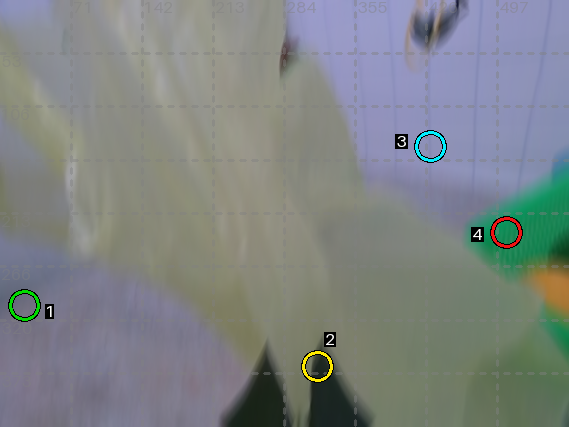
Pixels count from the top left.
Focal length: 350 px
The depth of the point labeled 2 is 7 cm.
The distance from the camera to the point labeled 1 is 52 cm.
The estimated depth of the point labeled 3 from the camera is 62 cm.
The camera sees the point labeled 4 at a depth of 30 cm.
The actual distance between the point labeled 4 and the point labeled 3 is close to 36 cm.
